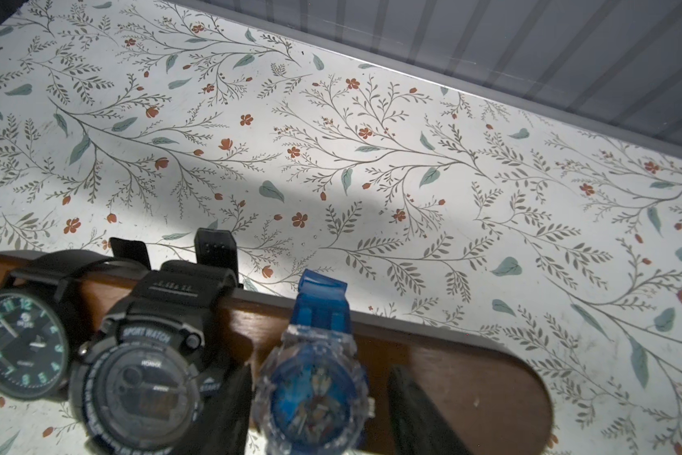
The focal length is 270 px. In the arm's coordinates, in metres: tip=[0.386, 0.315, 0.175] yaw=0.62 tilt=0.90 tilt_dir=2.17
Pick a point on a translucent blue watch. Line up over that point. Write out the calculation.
Translucent blue watch: at (312, 397)
Where the gripper would land: (325, 382)
Error right in the picture ≈ -0.004 m
Error up in the picture ≈ -0.002 m
Picture right, in the arm's axes = (cos(yaw), sin(yaw)) = (cos(0.62), sin(0.62)) = (0.814, 0.581)
Picture up, in the arm's axes = (-sin(yaw), cos(yaw)) = (-0.581, 0.814)
Move = error right * picture right + error up * picture up = -0.004 * (0.814, 0.581) + (-0.002) * (-0.581, 0.814) = (-0.002, -0.004) m
Goal = tip + move = (0.386, 0.315) + (-0.002, -0.004) = (0.384, 0.311) m
Length of the move = sqrt((-0.002)^2 + (-0.004)^2) = 0.004 m
Lined up already (within 0.02 m)? 0.004 < 0.02, so yes
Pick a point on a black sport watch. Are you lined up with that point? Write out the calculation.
Black sport watch: at (139, 388)
Where the gripper would land: (325, 382)
Error right in the picture ≈ -0.062 m
Error up in the picture ≈ -0.001 m
Picture right, in the arm's axes = (cos(yaw), sin(yaw)) = (cos(0.62), sin(0.62)) = (0.814, 0.581)
Picture up, in the arm's axes = (-sin(yaw), cos(yaw)) = (-0.581, 0.814)
Move = error right * picture right + error up * picture up = -0.062 * (0.814, 0.581) + (-0.001) * (-0.581, 0.814) = (-0.050, -0.037) m
Goal = tip + move = (0.386, 0.315) + (-0.050, -0.037) = (0.336, 0.278) m
Length of the move = sqrt((-0.050)^2 + (-0.037)^2) = 0.062 m
Lined up (within 0.02 m)? 0.062 >= 0.02, so no
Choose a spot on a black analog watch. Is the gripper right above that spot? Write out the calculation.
Black analog watch: at (18, 346)
Where the gripper would land: (325, 382)
Error right in the picture ≈ -0.111 m
Error up in the picture ≈ 0.010 m
Picture right, in the arm's axes = (cos(yaw), sin(yaw)) = (cos(0.62), sin(0.62)) = (0.814, 0.581)
Picture up, in the arm's axes = (-sin(yaw), cos(yaw)) = (-0.581, 0.814)
Move = error right * picture right + error up * picture up = -0.111 * (0.814, 0.581) + 0.010 * (-0.581, 0.814) = (-0.096, -0.056) m
Goal = tip + move = (0.386, 0.315) + (-0.096, -0.056) = (0.290, 0.259) m
Length of the move = sqrt((-0.096)^2 + (-0.056)^2) = 0.111 m
Lined up (within 0.02 m)? 0.111 >= 0.02, so no
